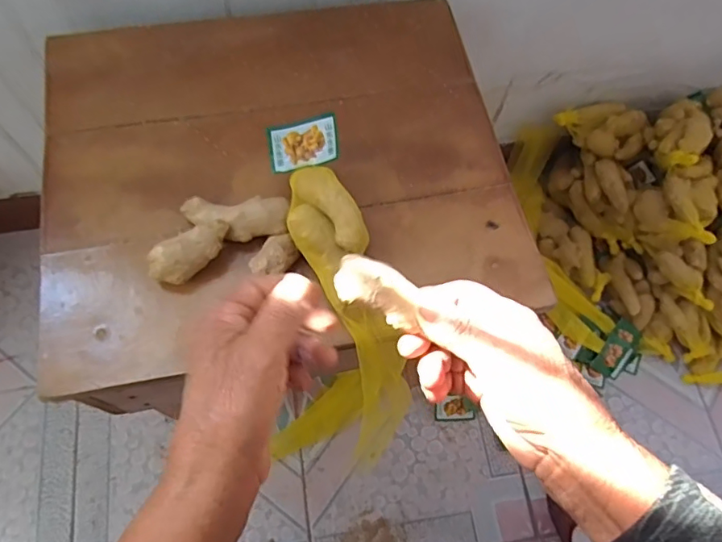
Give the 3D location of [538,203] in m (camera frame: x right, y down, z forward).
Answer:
(0.281, -0.106, 0.848)

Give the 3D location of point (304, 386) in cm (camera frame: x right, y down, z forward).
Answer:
(-8.2, 16.9, 78.5)

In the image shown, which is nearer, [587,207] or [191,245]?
[191,245]

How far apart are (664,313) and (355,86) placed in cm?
58.3

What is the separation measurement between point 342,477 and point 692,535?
0.55 meters

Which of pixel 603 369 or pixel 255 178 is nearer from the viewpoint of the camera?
pixel 255 178

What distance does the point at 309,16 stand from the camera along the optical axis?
0.55 meters

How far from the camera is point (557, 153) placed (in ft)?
2.81

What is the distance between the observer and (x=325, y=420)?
76.2 centimetres

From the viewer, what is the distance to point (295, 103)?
1.630ft

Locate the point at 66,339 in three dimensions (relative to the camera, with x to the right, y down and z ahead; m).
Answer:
(-0.216, 0.050, 0.394)

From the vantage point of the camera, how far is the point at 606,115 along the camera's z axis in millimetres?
763

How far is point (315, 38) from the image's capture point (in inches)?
20.89

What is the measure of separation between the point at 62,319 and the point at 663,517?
0.40 meters

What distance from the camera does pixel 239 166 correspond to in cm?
46.4

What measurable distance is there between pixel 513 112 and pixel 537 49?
0.330ft

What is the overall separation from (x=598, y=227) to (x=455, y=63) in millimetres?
426

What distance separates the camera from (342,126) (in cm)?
48.6

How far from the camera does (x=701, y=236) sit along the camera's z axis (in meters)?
0.70

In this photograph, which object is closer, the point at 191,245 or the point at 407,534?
the point at 191,245

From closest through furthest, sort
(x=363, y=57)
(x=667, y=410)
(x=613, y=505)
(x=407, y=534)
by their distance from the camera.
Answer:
(x=613, y=505), (x=363, y=57), (x=407, y=534), (x=667, y=410)

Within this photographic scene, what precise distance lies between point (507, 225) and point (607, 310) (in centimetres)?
48.0

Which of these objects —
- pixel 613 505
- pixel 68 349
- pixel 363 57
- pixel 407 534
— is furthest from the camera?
pixel 407 534
